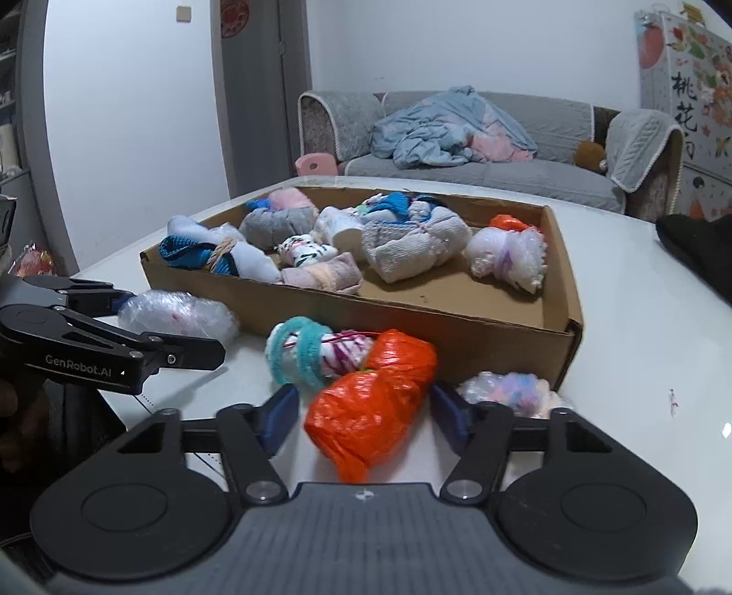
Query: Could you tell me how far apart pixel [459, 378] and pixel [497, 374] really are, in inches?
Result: Best guess: 0.9 in.
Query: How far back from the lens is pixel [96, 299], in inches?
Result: That's 7.2 in.
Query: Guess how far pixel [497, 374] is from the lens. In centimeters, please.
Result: Maybe 14.9 cm.
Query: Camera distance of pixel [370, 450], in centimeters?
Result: Looks like 12.1 cm.
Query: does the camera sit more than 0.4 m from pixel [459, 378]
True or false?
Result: False
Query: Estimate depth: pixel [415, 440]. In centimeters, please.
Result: Depth: 14.6 cm.
